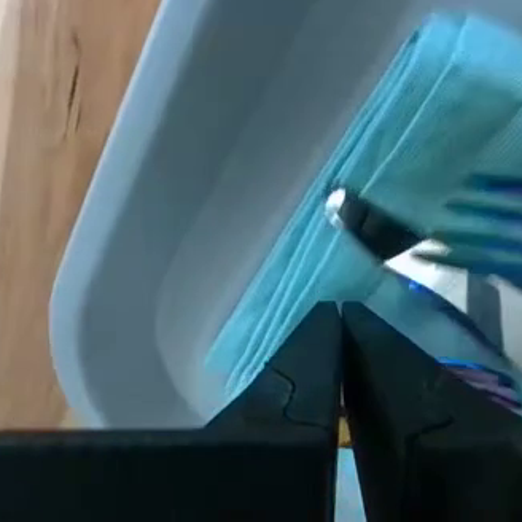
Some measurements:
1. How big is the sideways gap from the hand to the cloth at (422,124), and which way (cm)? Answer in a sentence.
To be in line with the cloth at (422,124), the fingertips should slide 1.3 centimetres to the right.
